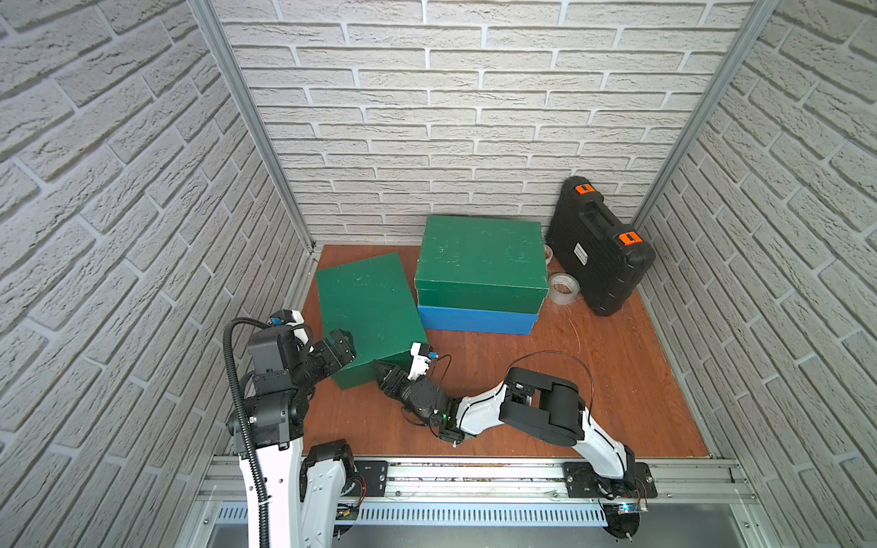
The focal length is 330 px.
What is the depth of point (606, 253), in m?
0.910
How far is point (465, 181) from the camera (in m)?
1.076
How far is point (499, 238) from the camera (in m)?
0.931
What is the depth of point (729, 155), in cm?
80.4
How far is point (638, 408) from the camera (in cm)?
86.5
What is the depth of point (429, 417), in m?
0.691
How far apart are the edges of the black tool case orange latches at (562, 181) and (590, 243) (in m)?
0.221
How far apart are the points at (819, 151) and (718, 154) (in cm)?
25.5
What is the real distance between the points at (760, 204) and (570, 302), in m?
0.514
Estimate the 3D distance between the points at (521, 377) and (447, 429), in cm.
23.6
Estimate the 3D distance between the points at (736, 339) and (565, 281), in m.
0.455
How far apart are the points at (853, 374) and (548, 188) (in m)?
0.790
